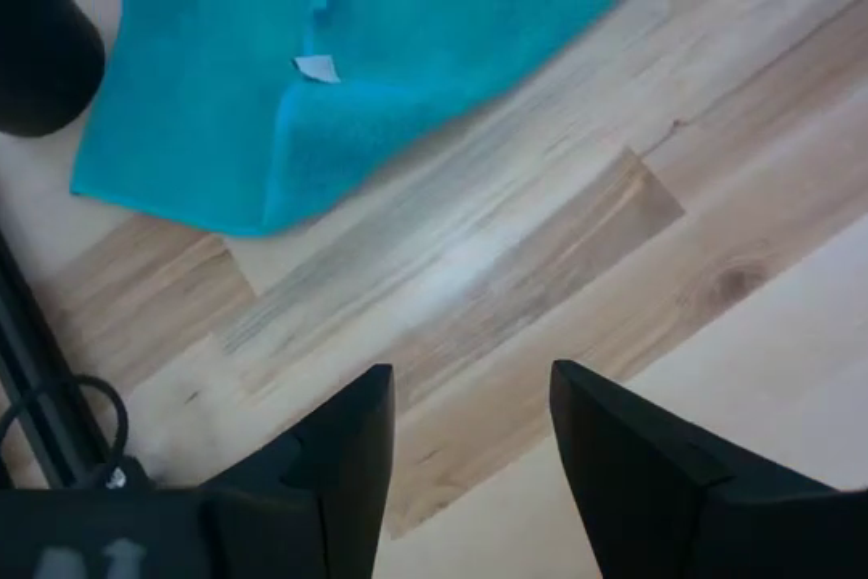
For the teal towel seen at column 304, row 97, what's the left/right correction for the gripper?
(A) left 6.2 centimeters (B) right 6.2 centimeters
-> A
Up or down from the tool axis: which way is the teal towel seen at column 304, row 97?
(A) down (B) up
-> B
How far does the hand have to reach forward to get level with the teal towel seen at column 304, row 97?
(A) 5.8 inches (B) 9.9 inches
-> A
